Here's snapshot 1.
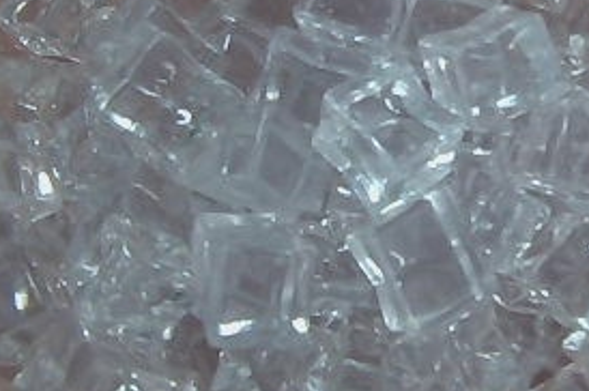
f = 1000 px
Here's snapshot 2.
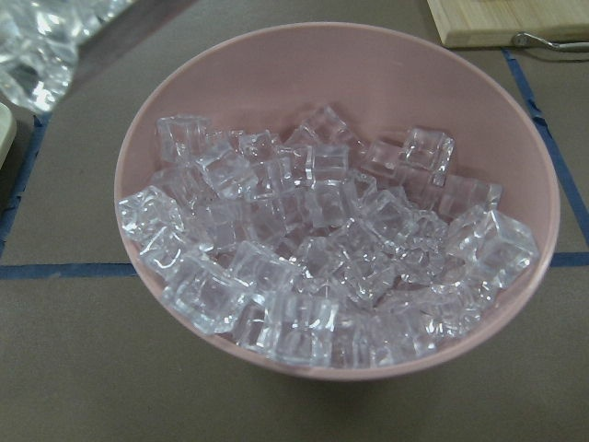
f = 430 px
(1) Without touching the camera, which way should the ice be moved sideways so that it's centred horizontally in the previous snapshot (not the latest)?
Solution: left
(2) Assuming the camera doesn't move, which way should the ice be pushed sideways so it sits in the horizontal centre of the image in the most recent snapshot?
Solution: right
